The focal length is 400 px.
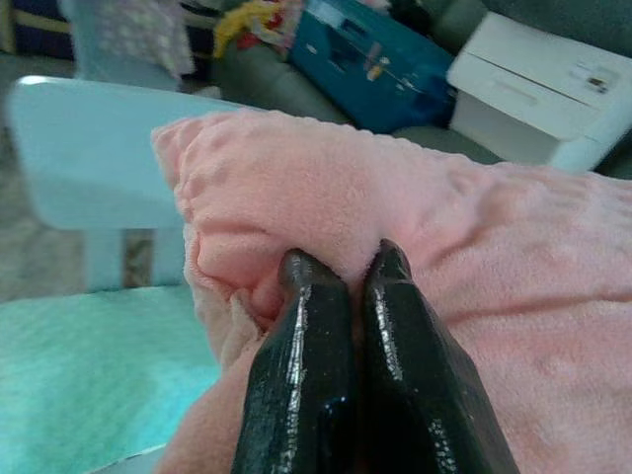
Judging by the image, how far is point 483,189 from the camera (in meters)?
0.15

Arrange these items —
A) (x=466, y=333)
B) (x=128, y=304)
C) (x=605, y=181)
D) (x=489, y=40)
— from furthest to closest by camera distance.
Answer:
1. (x=489, y=40)
2. (x=128, y=304)
3. (x=605, y=181)
4. (x=466, y=333)

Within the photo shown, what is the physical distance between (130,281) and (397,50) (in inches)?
34.35

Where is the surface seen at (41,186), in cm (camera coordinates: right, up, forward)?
(-35.0, 6.0, 49.9)

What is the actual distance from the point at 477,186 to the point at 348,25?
1.22 meters

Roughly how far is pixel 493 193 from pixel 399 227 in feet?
0.19

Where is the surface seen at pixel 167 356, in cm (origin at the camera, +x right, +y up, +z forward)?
(-20.6, -16.4, 53.5)

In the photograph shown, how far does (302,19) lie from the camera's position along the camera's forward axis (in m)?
1.37

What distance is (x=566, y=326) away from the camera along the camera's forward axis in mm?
100

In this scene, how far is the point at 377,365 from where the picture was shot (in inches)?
2.48

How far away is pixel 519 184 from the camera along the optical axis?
0.15 metres

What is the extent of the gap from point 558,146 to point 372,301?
1034mm

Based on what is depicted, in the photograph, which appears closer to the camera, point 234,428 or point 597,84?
point 234,428

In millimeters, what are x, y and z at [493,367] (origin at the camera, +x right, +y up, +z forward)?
(39, -31, 91)

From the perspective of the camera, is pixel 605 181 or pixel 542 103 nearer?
pixel 605 181

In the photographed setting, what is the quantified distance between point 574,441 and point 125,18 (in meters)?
1.51

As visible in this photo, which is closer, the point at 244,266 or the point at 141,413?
the point at 244,266

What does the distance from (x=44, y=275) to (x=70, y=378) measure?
0.62m

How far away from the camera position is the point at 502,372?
91 millimetres

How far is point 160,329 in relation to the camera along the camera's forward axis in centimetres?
55.4

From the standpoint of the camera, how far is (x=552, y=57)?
91.0 cm

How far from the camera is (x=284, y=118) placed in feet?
0.48

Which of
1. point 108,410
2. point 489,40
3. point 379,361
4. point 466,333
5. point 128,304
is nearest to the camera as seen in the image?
point 379,361
